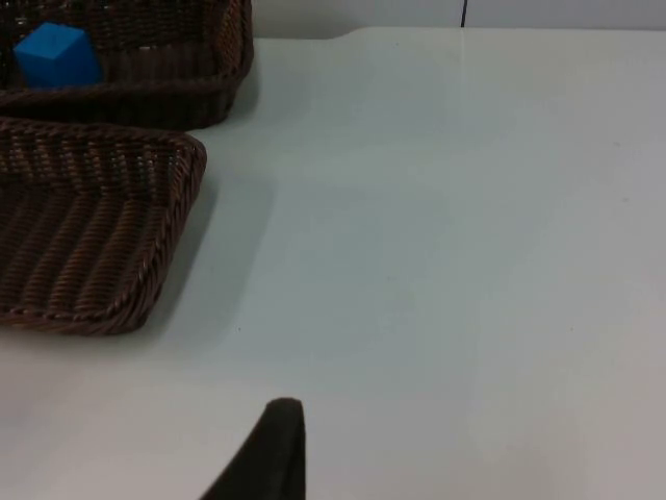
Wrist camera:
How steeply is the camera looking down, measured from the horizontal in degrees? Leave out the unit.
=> 48
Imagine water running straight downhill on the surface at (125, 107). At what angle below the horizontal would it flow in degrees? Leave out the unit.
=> 73
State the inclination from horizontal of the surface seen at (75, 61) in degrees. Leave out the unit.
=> 88
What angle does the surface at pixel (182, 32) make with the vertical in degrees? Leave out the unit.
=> 15
